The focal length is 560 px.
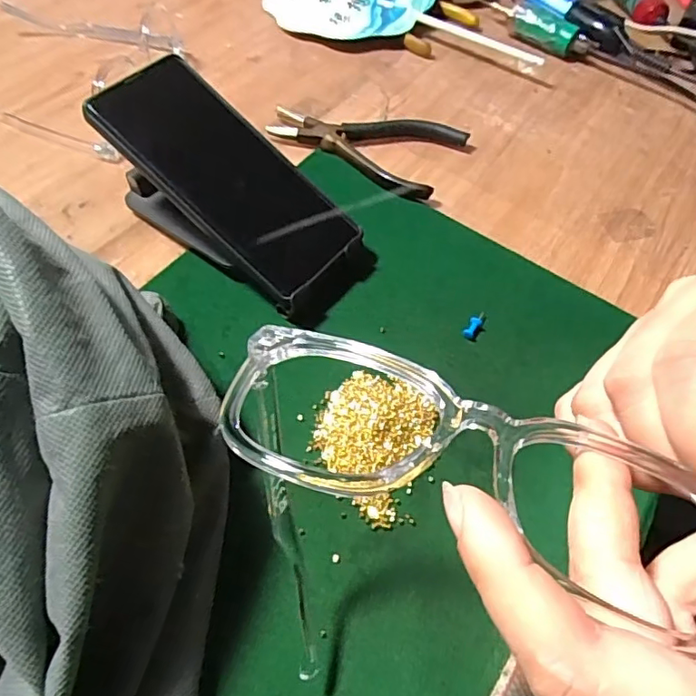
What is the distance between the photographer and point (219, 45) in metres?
0.497

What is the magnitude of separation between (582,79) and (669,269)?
0.733 ft

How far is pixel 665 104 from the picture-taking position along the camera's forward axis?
1.604ft

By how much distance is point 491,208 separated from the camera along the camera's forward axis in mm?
406

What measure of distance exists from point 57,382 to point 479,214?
305 mm

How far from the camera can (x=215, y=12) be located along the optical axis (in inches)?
20.62

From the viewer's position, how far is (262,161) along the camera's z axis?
0.349 meters

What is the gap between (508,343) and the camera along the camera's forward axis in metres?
0.342

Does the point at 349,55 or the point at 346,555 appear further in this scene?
the point at 349,55

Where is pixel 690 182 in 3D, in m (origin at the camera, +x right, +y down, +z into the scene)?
(0.267, -0.128, 0.438)

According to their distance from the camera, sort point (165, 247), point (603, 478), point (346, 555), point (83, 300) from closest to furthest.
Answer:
point (603, 478), point (83, 300), point (346, 555), point (165, 247)

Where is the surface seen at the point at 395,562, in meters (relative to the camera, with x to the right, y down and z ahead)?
(0.023, 0.103, 0.267)

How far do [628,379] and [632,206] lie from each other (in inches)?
12.62

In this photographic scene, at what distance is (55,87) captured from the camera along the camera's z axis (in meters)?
0.461

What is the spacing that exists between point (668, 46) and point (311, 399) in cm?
50.2

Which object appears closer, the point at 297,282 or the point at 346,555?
the point at 346,555

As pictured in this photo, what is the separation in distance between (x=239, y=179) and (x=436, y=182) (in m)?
0.151

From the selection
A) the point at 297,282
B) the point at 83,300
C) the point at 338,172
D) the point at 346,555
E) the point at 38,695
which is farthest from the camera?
the point at 338,172

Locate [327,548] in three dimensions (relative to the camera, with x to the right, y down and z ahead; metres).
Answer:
(-0.010, 0.097, 0.269)

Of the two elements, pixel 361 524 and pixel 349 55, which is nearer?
pixel 361 524

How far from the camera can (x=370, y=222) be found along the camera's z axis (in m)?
0.389

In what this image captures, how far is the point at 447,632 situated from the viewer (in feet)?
0.827

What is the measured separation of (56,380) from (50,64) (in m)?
0.404
